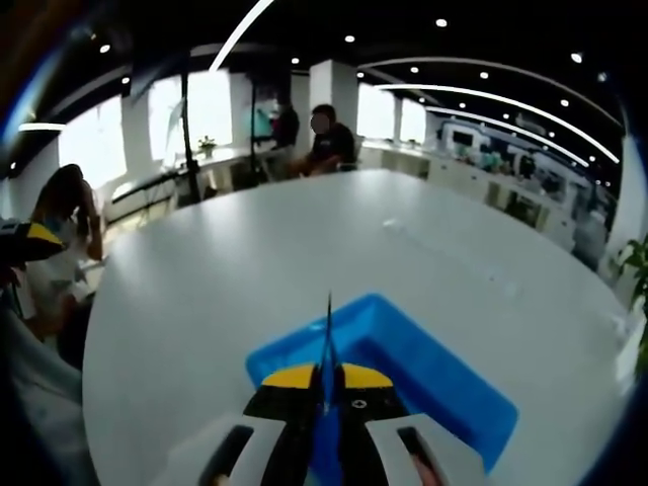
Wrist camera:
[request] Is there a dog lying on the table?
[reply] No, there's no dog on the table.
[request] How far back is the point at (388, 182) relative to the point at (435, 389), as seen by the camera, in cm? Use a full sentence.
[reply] The point at (388, 182) is more remote from the camera than the point at (435, 389) by 62.7cm.
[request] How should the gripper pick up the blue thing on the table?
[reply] Pinch it gently by the rim.
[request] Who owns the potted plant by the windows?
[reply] I can't tell who owns it from a photo.
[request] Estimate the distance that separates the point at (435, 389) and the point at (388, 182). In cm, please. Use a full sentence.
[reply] As the crow flies, the point at (435, 389) to the point at (388, 182) is 75.9cm.
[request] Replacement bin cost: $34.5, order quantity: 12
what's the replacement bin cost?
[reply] The replacement bin costs $34.5.
